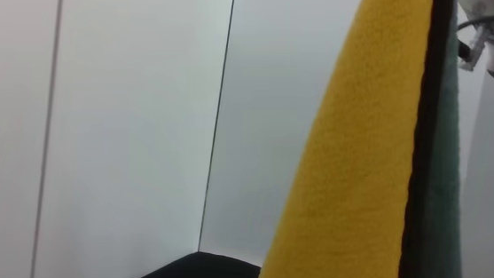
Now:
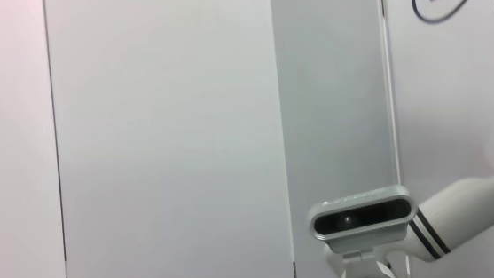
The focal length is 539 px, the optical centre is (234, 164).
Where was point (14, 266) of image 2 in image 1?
[167, 129]
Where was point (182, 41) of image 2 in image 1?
out of view
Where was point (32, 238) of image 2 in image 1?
[188, 107]
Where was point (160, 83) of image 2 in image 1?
out of view
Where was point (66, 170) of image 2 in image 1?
[233, 46]
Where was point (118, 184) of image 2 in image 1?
[283, 73]
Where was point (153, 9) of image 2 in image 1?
out of view
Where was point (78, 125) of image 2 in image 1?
[257, 0]
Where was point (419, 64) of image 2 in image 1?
out of view
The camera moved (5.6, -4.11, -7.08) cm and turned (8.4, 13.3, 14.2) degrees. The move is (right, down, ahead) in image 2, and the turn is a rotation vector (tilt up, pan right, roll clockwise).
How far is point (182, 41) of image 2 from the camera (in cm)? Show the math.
Match in image 1: out of view, so can't triangulate
Depth by eye ≈ 88.6 cm
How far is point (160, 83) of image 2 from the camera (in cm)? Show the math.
Match in image 1: out of view, so can't triangulate
Depth by eye ≈ 89.2 cm
